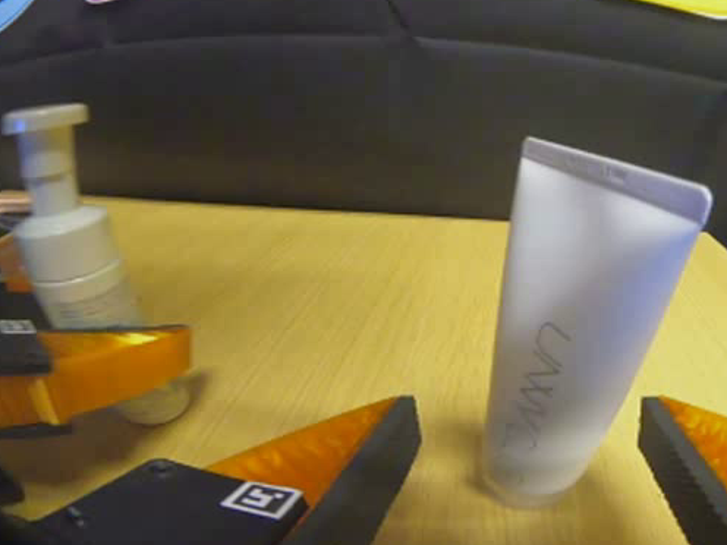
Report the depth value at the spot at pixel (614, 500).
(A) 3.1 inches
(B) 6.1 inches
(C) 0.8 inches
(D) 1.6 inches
B
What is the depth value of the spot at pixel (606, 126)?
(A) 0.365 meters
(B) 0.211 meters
A
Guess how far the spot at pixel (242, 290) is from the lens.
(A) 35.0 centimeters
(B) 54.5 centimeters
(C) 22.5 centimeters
A
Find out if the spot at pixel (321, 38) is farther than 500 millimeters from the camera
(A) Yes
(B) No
B
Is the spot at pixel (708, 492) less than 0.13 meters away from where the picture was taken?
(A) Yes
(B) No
A
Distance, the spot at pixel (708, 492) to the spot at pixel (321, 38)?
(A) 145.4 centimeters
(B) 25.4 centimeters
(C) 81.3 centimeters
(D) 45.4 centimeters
D
